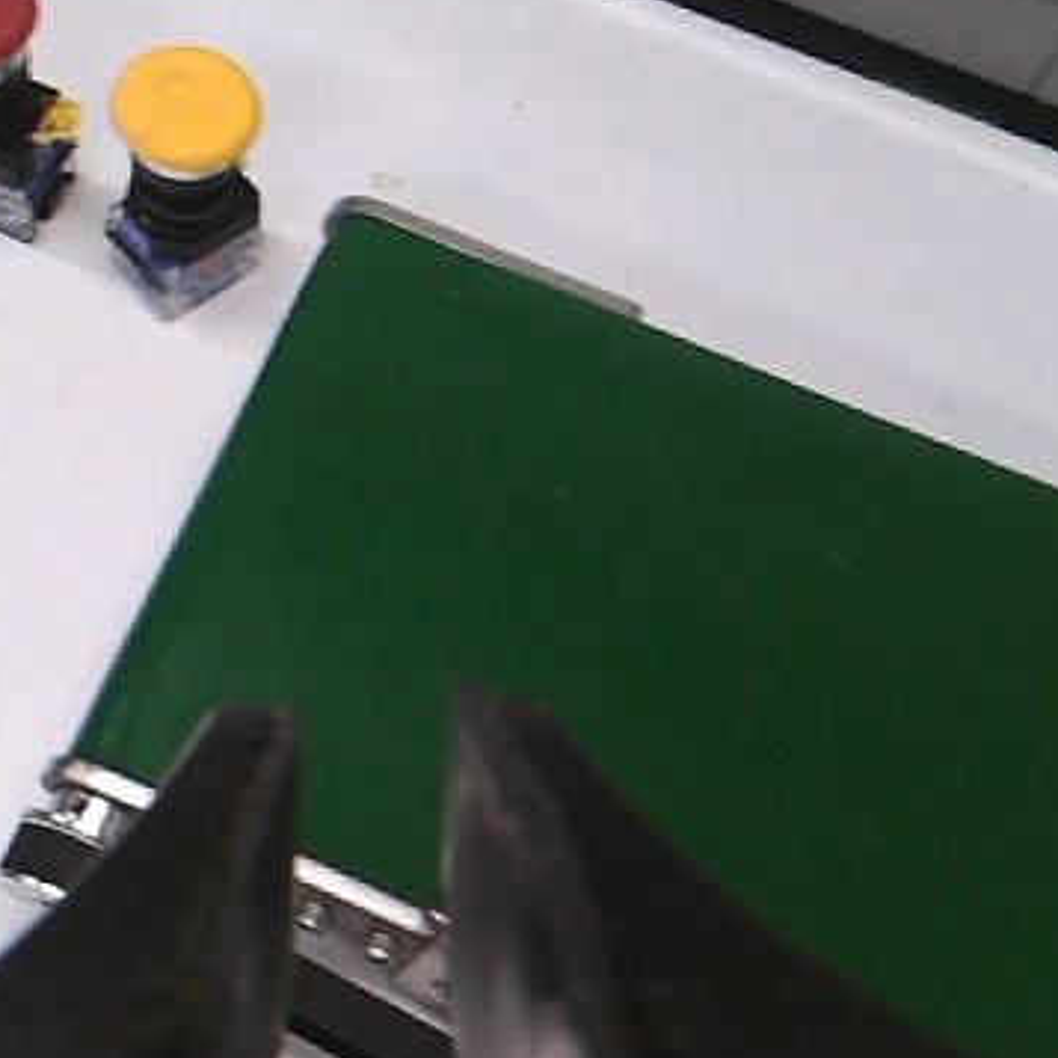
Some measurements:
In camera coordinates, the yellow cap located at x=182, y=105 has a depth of 36.9 cm.
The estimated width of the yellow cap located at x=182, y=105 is 3.7 cm.
